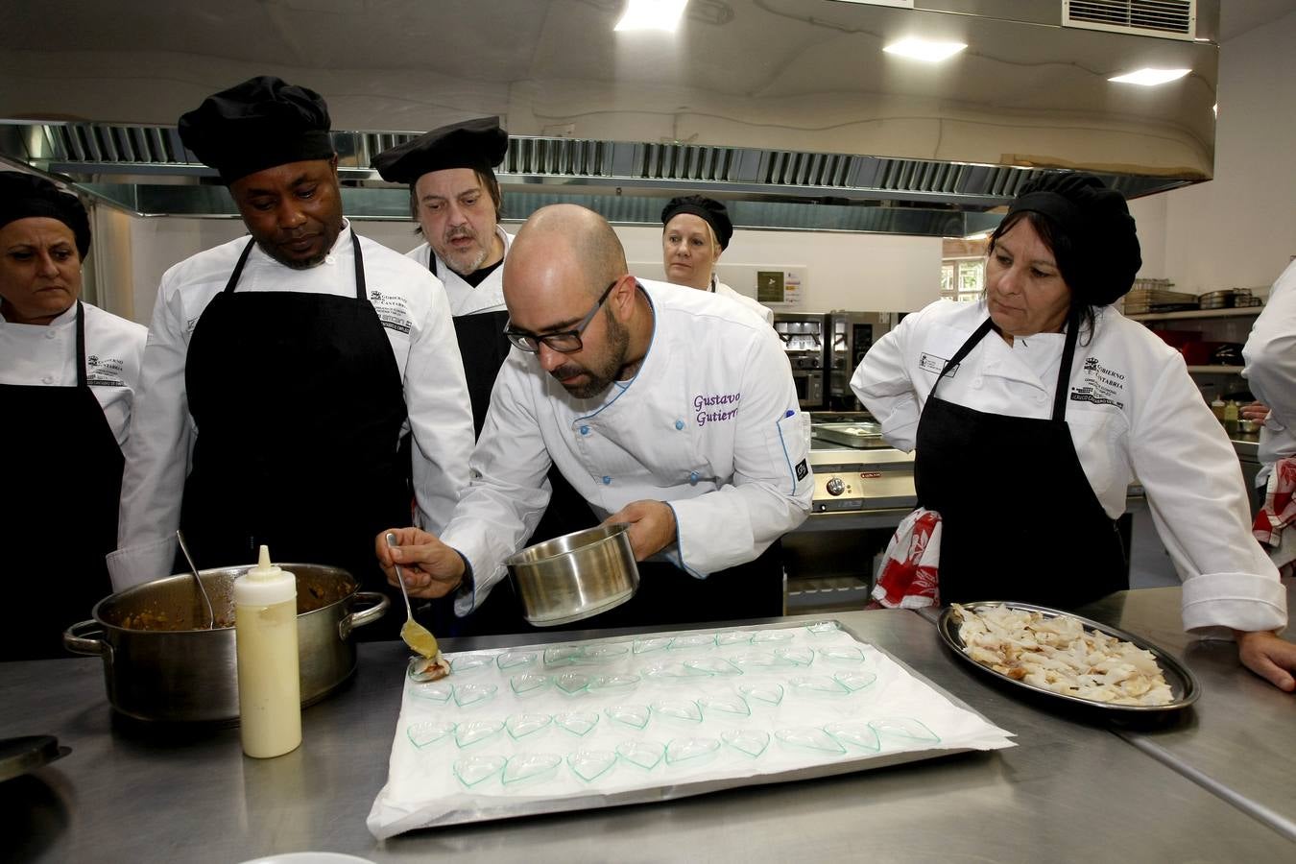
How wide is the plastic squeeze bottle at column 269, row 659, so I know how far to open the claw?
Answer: About 0.060 metres across.
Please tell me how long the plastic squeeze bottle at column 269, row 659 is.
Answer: 0.228 metres or so.
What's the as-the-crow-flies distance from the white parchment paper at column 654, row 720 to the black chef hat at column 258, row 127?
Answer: Just about 1.158 metres.
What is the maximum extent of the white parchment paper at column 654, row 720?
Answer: Best guess, 0.707 metres.
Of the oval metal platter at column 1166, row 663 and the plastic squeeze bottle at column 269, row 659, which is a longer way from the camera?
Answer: The oval metal platter.
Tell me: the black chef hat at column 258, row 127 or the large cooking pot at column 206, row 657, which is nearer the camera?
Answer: That would be the large cooking pot.
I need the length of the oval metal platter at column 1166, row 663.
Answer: around 0.365 metres
